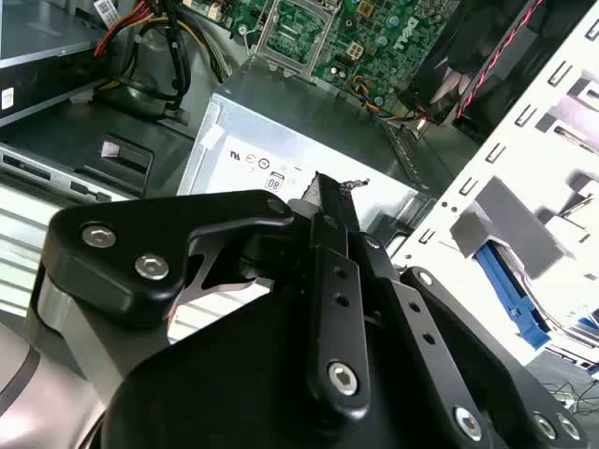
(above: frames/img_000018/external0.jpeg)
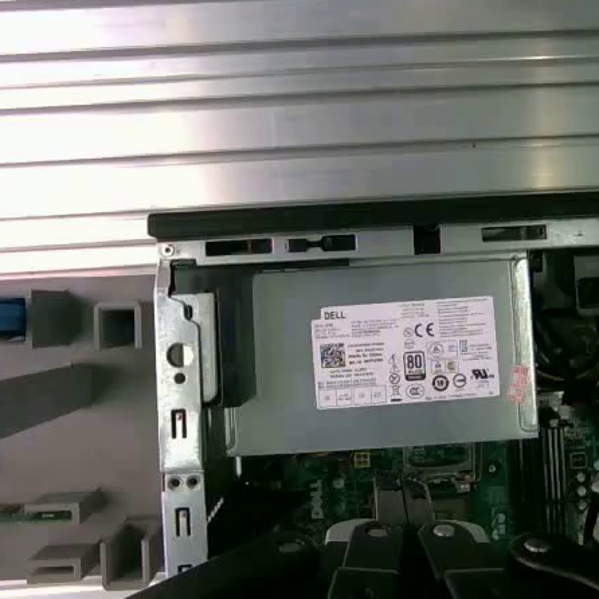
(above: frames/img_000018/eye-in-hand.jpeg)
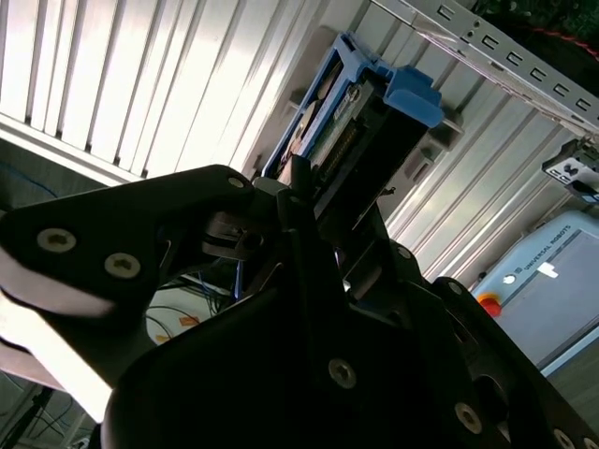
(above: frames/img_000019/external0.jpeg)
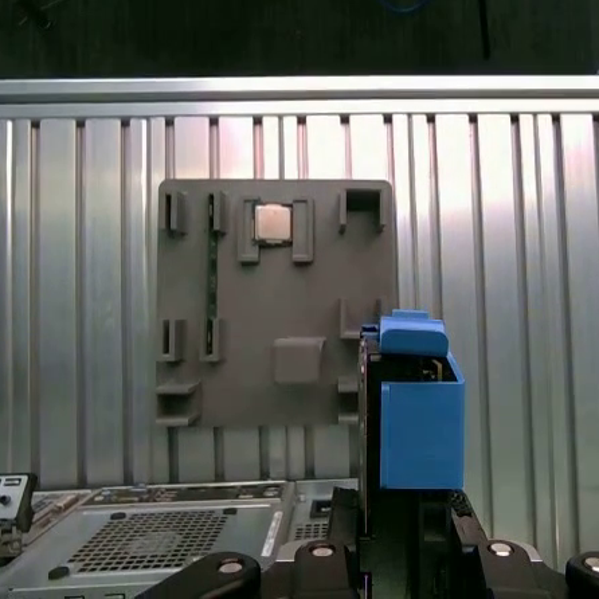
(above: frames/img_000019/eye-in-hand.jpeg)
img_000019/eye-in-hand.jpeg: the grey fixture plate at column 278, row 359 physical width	20cm
